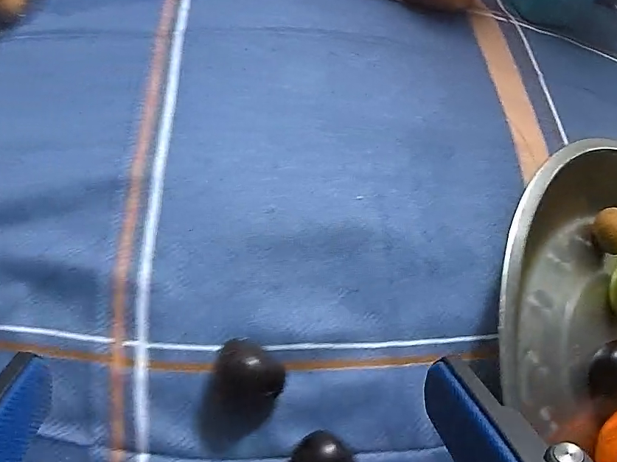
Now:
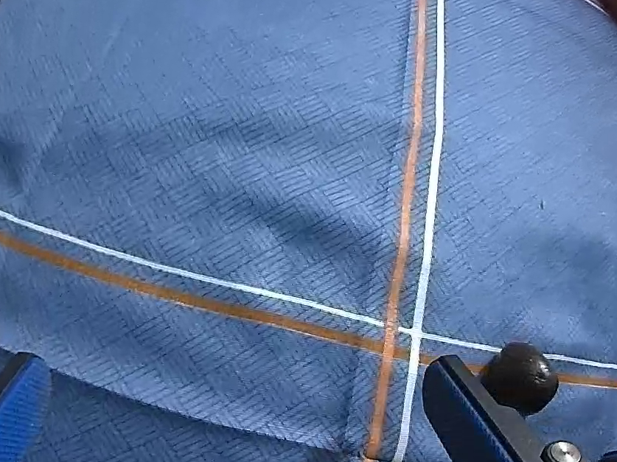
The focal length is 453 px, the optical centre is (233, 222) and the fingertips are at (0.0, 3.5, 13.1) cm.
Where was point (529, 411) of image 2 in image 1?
[267, 402]
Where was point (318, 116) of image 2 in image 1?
[56, 189]
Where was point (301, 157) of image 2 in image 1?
[42, 224]
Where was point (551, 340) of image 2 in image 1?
[291, 331]
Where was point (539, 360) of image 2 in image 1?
[249, 353]
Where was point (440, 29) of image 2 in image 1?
[173, 80]
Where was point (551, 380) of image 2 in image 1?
[264, 369]
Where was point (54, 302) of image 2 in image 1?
out of view
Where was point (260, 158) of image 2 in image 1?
[13, 232]
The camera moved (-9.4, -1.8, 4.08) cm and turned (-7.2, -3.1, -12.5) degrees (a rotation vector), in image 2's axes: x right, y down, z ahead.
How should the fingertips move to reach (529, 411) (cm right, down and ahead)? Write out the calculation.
Same point in image 1: (267, 402)
Lens distortion: too large to triangulate
Depth by eye ≈ 11.8 cm
Right of the camera ≈ 9.9 cm
Down from the camera ≈ 6.3 cm
From the fingertips = (right, down, depth) - fingertips = (9.9, 6.3, 11.8) - (0.0, 3.5, 13.1) = (9.9, 2.8, -1.3) cm
Is that point where the fingertips would close? no
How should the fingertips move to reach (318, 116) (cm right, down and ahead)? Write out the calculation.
Same point in image 1: (56, 189)
Lens distortion: small
Corrected for the turn = (56, 189) rotated by (7.2, 3.1, 12.5) degrees = (97, 97)
Parallax in x = 97 - 318 = -221 px
Pixels from centre = 97 - 233 = -136 px
Depth = (focal length · move right - pixels from centre · move ahead) / parallax = (453 · (-9.4) - (-136) · 4.08) / (-221) = (-4258.2 - (-554.88)) / (-221) = -3703.32 / (-221) = 16.8 cm
Right of the camera = (x - centre x) · depth / focal length = (318 - 233) · 16.8 / 453 = 3.2 cm
Down from the camera = (y - centre y) · depth / focal length = (116 - 222) · 16.8 / 453 = -3.9 cm
From the fingertips = (right, down, depth) - fingertips = (3.2, -3.9, 16.8) - (0.0, 3.5, 13.1) = (3.2, -7.4, 3.7) cm
Is that point where the fingertips would close? no
